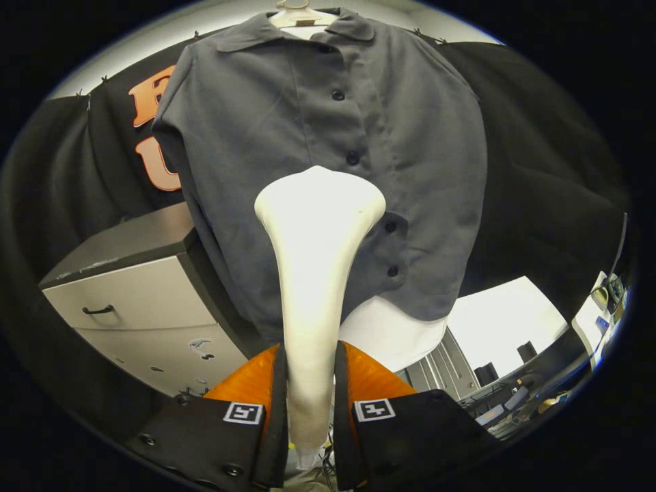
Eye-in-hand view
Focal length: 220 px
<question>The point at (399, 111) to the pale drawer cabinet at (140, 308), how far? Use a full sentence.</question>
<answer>As the crow flies, the point at (399, 111) to the pale drawer cabinet at (140, 308) is 53 cm.</answer>
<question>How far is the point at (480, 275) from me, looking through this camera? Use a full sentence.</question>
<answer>The camera is separated from the point at (480, 275) by 119 cm.</answer>
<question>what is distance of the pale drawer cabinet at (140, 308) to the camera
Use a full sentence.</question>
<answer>The picture puts the pale drawer cabinet at (140, 308) at a depth of 27 cm.</answer>
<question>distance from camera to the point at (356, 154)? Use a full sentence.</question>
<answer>By my estimate, the point at (356, 154) is 25 cm from the camera.</answer>
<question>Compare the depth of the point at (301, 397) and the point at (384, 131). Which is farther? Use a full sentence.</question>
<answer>Of the two, the point at (301, 397) and the point at (384, 131), the farther is the point at (384, 131).</answer>
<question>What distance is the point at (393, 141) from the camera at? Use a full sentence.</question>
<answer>By my estimate, the point at (393, 141) is 25 cm from the camera.</answer>
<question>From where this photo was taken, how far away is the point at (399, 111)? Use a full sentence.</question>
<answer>In camera coordinates, the point at (399, 111) has a depth of 23 cm.</answer>
